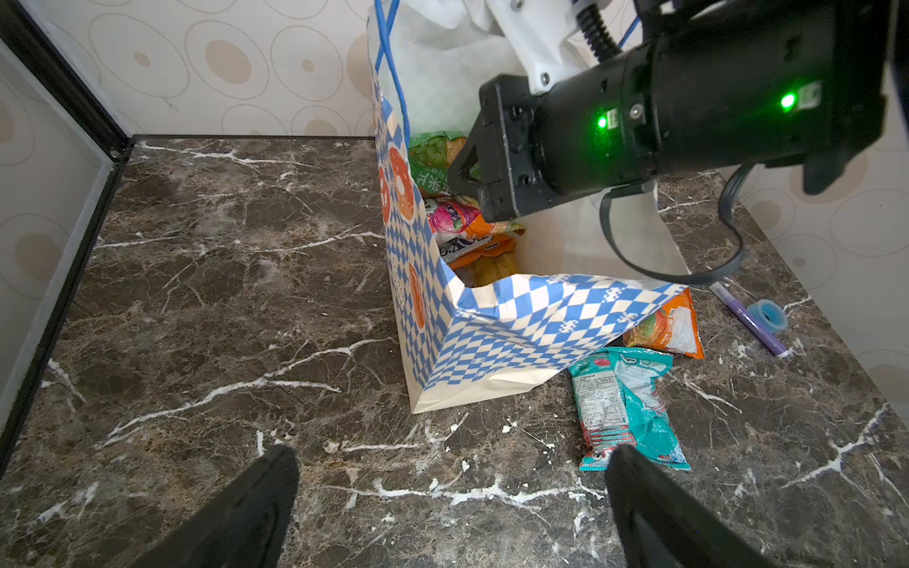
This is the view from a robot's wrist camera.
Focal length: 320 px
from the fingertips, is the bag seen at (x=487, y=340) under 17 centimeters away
yes
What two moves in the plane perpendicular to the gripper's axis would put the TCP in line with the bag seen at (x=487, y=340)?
2.3 centimeters right, 3.0 centimeters down
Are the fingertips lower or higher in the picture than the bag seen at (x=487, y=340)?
lower
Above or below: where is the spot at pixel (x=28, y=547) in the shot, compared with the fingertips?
below
